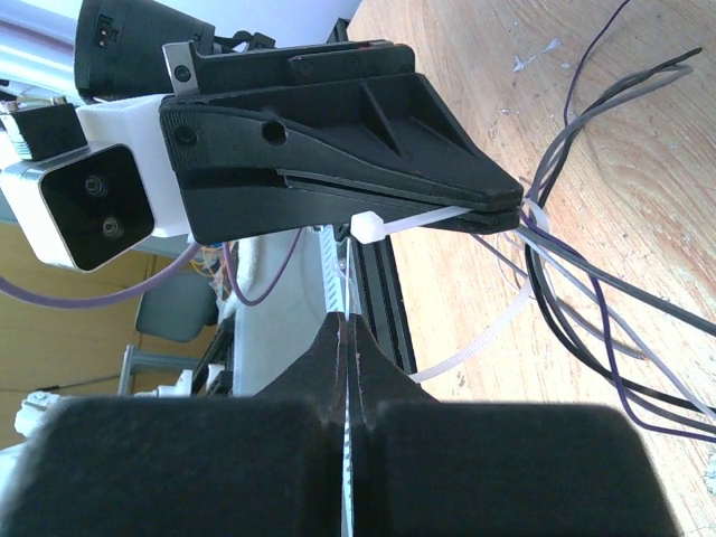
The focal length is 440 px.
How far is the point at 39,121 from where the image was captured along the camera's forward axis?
14.5cm

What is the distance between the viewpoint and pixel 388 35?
1.758ft

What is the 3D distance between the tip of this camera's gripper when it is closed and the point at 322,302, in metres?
0.380

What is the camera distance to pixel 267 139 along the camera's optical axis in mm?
146

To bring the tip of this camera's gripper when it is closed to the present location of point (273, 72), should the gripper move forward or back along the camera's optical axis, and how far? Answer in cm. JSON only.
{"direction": "forward", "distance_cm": 2.3}

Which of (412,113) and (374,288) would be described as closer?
(412,113)

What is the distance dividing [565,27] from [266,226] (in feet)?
0.845

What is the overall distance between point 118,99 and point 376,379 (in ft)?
0.675

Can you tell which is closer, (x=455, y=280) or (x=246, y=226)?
(x=246, y=226)

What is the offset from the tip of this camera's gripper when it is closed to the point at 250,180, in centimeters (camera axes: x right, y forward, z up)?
(-3.5, 1.1, 5.1)

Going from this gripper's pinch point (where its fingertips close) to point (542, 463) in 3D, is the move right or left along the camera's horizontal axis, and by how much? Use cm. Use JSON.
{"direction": "right", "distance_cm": 1.8}

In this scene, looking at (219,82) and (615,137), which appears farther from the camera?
(615,137)

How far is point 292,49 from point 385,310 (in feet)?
0.899

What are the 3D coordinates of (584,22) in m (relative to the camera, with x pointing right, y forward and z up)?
(0.143, 0.278, 0.159)

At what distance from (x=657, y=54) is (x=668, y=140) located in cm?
5.2

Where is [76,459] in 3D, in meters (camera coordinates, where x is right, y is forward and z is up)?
(-0.020, 0.031, -0.013)

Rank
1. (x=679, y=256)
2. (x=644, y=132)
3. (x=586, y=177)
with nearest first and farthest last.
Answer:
(x=679, y=256) → (x=644, y=132) → (x=586, y=177)

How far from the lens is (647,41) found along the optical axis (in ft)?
0.781

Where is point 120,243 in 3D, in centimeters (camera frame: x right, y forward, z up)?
(-8.8, 16.1, 1.0)

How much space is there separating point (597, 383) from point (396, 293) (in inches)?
7.96

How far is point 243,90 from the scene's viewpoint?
170mm

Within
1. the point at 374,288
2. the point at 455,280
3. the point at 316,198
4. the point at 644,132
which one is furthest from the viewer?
the point at 374,288

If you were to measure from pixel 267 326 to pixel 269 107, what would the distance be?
1.829 ft

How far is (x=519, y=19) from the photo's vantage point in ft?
1.087

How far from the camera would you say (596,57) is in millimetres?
264

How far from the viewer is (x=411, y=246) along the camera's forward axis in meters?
0.398

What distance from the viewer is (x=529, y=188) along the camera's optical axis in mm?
283
